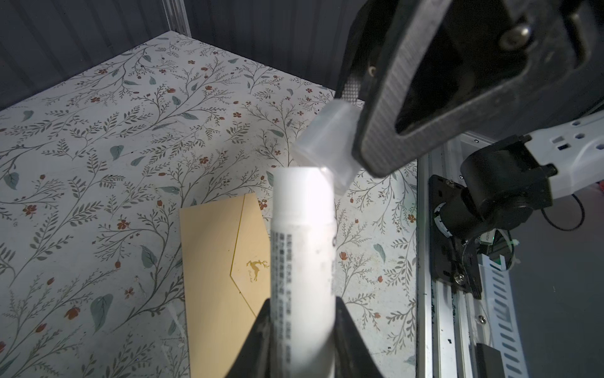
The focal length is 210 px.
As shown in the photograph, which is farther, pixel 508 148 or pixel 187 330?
pixel 508 148

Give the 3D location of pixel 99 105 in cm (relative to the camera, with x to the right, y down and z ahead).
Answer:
(-37.1, -14.2, 38.7)

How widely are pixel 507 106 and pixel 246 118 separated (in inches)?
16.51

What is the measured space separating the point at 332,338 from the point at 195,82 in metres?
0.54

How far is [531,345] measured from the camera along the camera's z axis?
27.7 centimetres

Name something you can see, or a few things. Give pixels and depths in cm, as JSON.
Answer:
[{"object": "white glue-stick tube", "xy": [302, 229], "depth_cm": 6.9}, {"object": "translucent cap", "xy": [326, 144], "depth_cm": 7.2}, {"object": "tan envelope", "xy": [212, 261], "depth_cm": 27.0}]

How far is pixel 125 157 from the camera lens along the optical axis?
33.7cm

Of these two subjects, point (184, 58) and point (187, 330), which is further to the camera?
point (184, 58)

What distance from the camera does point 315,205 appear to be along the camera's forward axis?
0.231 feet

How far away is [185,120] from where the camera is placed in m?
0.40

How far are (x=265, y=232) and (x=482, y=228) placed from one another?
306 millimetres

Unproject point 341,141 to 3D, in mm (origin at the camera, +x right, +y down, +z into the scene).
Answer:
(14, -15, 73)

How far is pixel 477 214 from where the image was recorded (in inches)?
11.66

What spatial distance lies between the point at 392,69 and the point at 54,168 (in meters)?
0.46

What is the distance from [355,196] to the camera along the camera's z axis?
368 millimetres

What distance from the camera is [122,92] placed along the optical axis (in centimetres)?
41.6

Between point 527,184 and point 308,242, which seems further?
point 527,184

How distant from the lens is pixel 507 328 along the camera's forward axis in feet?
0.93
